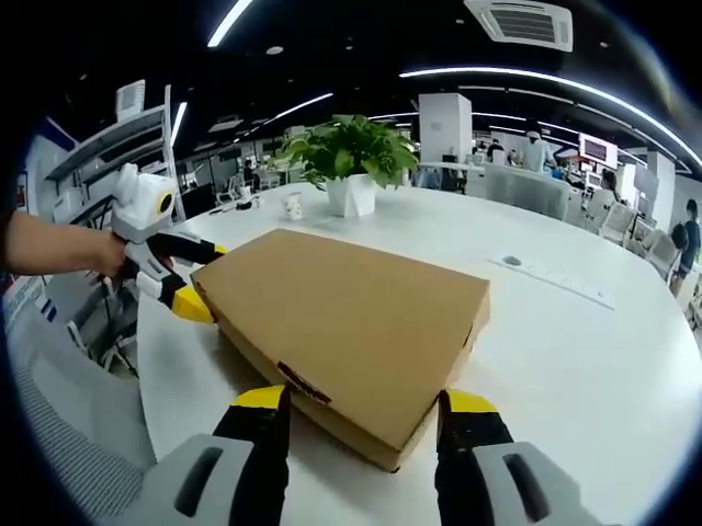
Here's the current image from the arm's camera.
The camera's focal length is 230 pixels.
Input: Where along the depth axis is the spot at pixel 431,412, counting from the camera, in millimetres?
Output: That's 90 millimetres.
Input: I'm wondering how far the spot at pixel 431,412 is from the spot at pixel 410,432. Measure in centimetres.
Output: approx 1.6 centimetres
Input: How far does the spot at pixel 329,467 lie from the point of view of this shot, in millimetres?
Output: I'd say 135 millimetres.
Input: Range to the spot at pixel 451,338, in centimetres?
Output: About 12.0 centimetres.
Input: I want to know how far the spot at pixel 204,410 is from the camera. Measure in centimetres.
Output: The spot at pixel 204,410 sits about 17.0 centimetres away.
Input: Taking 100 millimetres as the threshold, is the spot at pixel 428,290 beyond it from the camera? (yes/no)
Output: yes
